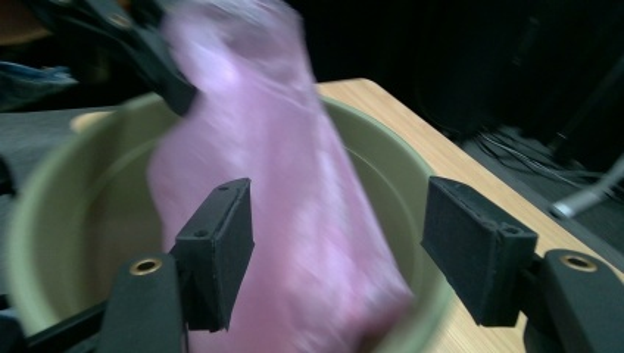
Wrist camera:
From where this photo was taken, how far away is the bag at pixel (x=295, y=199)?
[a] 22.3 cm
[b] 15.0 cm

b

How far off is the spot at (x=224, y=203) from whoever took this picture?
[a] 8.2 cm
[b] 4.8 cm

a

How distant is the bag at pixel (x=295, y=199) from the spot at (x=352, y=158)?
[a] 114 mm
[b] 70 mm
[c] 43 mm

a

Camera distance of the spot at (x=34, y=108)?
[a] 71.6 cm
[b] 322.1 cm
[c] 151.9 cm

c

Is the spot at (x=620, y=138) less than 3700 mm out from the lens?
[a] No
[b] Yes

b

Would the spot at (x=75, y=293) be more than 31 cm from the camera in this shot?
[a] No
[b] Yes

a

